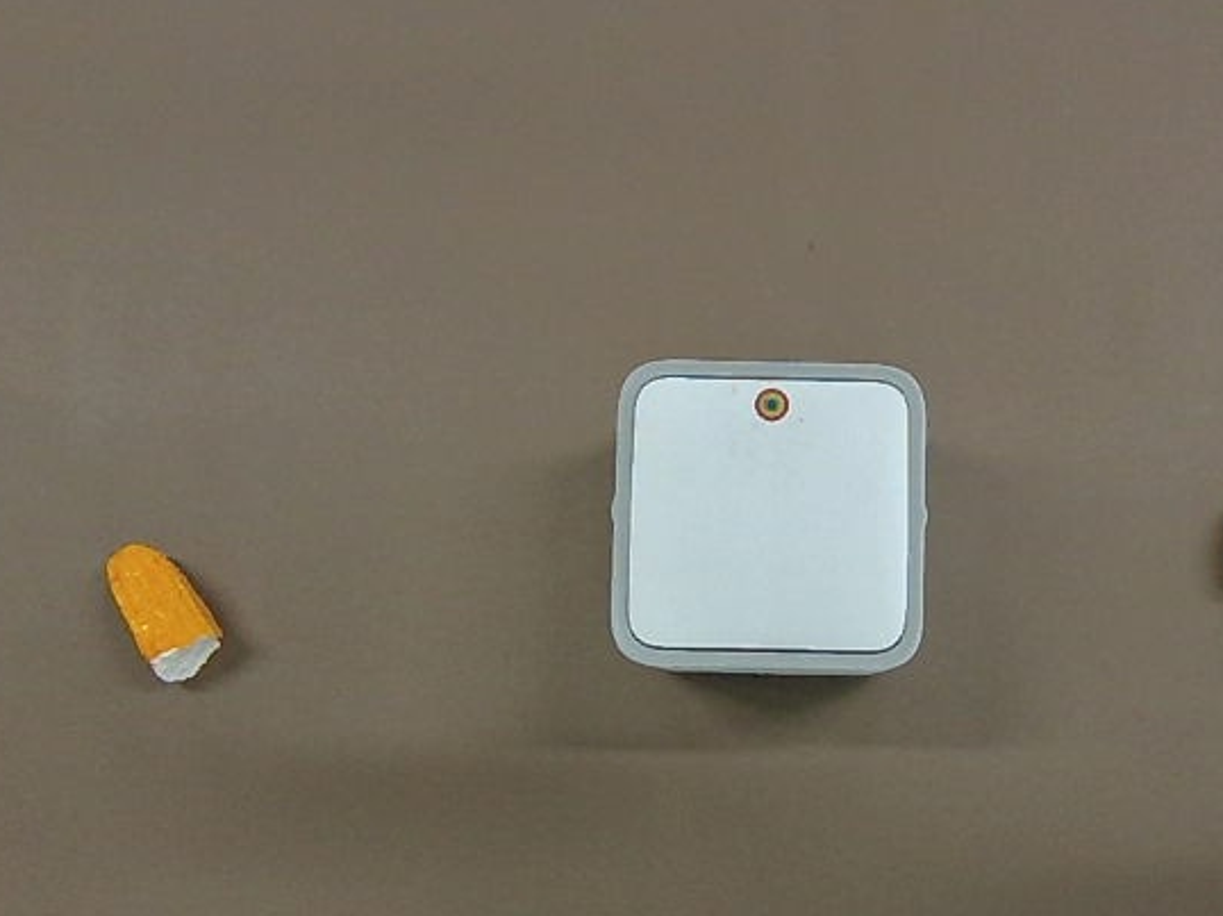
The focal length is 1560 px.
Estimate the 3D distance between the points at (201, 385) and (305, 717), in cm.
19.9
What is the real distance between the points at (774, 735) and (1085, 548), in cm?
20.5
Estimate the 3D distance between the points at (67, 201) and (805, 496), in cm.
48.1
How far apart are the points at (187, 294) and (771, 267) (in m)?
0.336
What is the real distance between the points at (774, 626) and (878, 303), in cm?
23.7
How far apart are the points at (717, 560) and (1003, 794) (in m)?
0.227
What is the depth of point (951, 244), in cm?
90.3
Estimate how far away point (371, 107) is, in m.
0.916
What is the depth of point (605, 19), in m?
0.928
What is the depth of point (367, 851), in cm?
85.3
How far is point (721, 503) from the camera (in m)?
0.757
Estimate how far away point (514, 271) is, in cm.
89.9
